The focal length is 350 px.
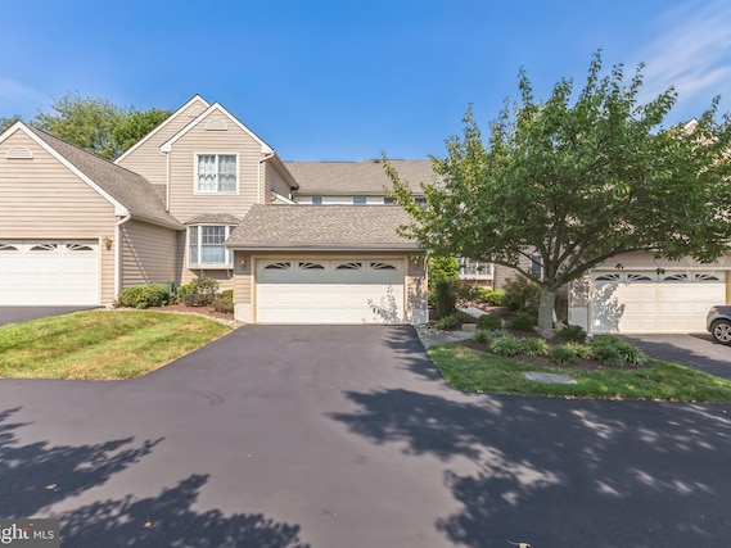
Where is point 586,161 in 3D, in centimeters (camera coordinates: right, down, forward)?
(369, -188, 571)

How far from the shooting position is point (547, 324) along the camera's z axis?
882cm

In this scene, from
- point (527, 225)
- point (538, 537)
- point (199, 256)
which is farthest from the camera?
point (199, 256)

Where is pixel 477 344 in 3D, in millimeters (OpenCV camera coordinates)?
(2802, 1765, 8682)

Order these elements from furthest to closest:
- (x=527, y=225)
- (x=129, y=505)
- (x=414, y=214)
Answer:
(x=414, y=214), (x=527, y=225), (x=129, y=505)

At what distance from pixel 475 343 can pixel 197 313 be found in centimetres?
905

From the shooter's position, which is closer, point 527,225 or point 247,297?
point 527,225

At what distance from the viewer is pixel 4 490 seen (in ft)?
10.4

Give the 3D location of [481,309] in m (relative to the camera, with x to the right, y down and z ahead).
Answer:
(5.05, 1.57, 15.12)

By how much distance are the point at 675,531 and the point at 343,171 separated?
80.9ft

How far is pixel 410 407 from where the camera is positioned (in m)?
4.99

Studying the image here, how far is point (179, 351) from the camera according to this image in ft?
26.4

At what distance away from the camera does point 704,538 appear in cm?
252

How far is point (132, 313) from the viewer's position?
10813 millimetres

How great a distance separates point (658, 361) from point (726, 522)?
5593 millimetres

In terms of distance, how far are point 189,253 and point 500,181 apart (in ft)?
44.5

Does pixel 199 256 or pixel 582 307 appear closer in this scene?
pixel 582 307

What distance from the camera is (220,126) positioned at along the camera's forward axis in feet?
52.4

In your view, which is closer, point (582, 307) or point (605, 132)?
point (605, 132)

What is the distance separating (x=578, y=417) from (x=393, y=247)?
7551 millimetres

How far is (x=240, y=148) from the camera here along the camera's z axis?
1601 cm

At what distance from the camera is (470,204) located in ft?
24.1

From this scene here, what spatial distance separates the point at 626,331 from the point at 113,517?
12.6 metres
